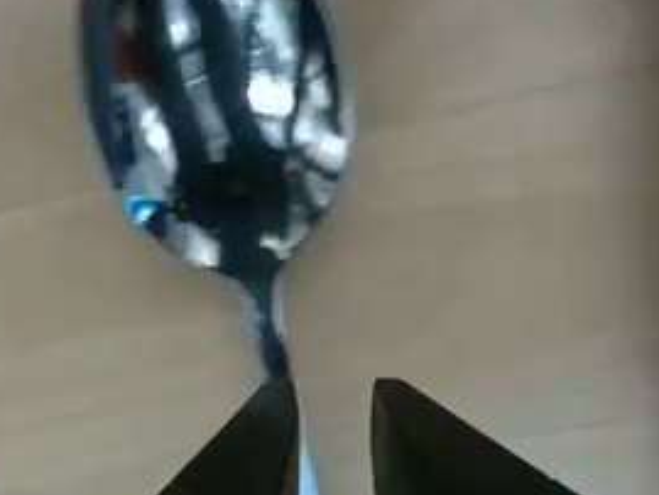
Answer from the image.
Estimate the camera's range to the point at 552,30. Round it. Maybe 0.13 m.
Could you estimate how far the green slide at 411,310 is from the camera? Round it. I can't tell, because I don't see any green slide.
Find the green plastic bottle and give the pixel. I don't see the green plastic bottle anywhere in the frame.
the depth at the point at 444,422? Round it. I'd estimate 0.09 m.
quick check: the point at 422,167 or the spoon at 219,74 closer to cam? That's the spoon at 219,74.
